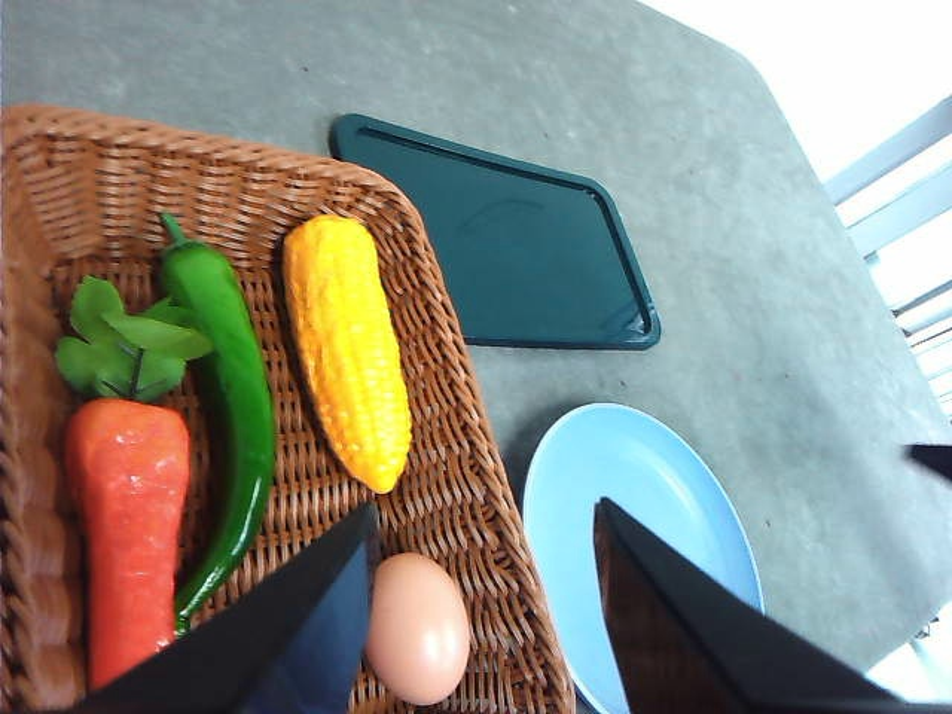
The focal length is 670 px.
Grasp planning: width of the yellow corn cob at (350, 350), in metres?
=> ~0.045 metres.
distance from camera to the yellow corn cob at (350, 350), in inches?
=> ~12.1 inches.
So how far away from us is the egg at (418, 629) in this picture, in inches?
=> ~10.7 inches.
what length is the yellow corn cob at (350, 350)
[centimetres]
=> ~13.7 centimetres.
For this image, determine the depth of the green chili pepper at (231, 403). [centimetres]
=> ~27.9 centimetres.
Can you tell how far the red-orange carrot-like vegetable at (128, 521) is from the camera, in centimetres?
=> ~23.2 centimetres.
